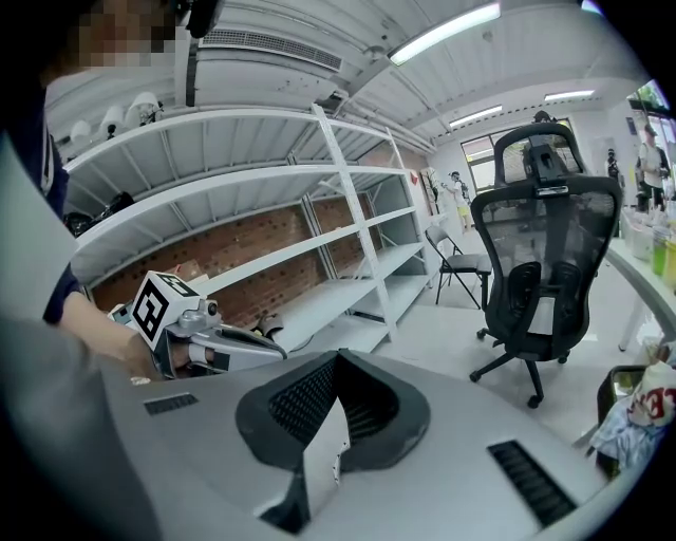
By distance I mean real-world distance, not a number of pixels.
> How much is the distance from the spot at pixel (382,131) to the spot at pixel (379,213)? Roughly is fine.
1.6m
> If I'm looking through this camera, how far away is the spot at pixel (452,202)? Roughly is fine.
3.7m
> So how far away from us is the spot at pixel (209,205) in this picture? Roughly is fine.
0.7m
